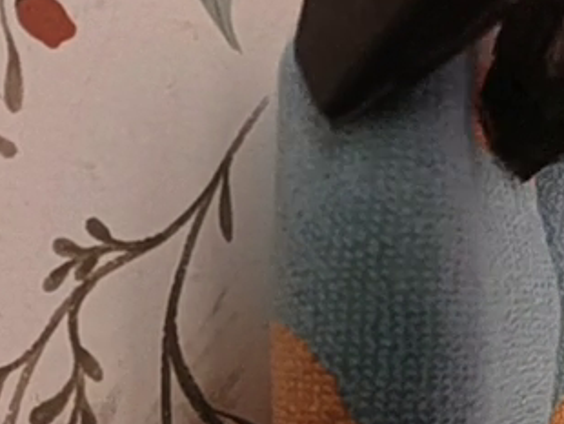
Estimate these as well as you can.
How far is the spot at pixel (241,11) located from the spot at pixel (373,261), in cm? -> 5.7
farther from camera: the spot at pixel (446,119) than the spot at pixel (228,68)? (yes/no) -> no
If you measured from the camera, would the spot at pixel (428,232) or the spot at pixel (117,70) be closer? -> spot at pixel (428,232)
